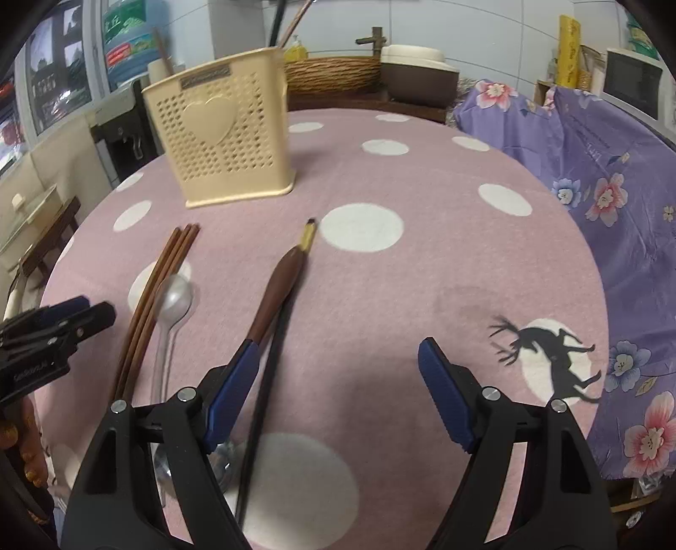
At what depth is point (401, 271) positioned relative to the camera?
183mm

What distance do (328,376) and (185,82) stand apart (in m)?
0.27

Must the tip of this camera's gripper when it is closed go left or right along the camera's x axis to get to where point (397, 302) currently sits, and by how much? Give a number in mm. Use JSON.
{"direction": "right", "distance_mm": 37}

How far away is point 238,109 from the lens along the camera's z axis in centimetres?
18.8

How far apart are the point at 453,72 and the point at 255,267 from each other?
0.73 metres

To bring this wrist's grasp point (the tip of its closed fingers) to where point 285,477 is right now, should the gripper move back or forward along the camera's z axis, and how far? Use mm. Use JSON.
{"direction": "back", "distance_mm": 34}

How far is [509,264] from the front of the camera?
18.3cm

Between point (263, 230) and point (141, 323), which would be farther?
point (263, 230)

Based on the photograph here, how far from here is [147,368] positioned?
0.13 metres

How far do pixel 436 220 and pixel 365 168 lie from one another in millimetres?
124

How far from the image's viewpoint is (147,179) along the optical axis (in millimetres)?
361

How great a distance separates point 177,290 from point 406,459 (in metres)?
0.18

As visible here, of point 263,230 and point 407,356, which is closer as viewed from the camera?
point 407,356

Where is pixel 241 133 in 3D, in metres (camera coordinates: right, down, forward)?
(-0.093, -0.133, 0.209)

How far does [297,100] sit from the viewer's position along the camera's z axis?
69.2 centimetres

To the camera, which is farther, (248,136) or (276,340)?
(248,136)

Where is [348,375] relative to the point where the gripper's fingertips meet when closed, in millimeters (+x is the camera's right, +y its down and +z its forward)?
(4, 19, 4)

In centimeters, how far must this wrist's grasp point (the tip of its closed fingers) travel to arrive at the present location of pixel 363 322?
3.1

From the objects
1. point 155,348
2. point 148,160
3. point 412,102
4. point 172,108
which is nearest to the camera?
point 155,348

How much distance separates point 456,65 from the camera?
0.77m

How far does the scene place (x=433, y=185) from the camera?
0.881 feet

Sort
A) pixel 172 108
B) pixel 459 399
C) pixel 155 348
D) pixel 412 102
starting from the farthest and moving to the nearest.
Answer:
pixel 412 102, pixel 172 108, pixel 155 348, pixel 459 399

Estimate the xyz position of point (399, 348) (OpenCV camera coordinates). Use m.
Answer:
(0.035, 0.044, 0.143)

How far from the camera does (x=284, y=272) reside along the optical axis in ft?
0.54

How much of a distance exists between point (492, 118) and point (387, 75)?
317 mm

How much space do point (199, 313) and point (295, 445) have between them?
0.366 feet

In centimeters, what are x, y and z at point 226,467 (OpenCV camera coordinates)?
(-5.4, 9.3, 9.0)
